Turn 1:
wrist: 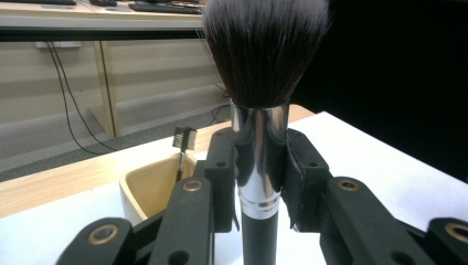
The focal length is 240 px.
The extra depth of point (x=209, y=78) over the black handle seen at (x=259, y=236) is 1.699 m.
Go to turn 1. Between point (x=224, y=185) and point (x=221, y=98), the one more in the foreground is point (x=224, y=185).
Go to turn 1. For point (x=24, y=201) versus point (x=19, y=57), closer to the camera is point (x=24, y=201).
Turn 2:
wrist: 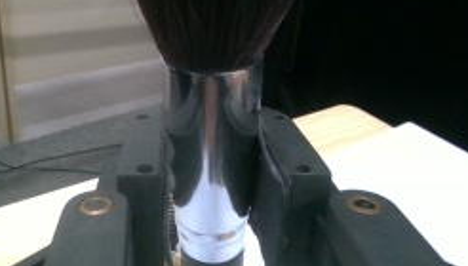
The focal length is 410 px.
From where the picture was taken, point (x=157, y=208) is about 0.077 m away.
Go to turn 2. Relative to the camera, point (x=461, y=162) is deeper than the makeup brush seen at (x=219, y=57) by 0.510 m.
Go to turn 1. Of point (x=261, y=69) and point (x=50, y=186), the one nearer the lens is point (x=261, y=69).
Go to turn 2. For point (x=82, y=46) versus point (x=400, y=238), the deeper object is point (x=82, y=46).
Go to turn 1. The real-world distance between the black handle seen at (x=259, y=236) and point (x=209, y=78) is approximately 1.771 m.
